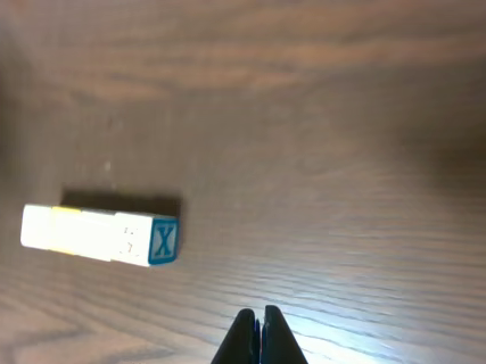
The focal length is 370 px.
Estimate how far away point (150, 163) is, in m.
0.268
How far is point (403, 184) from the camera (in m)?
0.199
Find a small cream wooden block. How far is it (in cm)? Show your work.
Location: (131, 238)
Edge pixels: (97, 258), (101, 210)
Size in the image = √((101 - 97)² + (258 - 210)²) = 48 px
Physical size ≈ 3.2 cm
Depth = focal length · physical size / size in the image = 370 · 3.2 / 48 = 24.7 cm
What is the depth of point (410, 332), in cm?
19.3
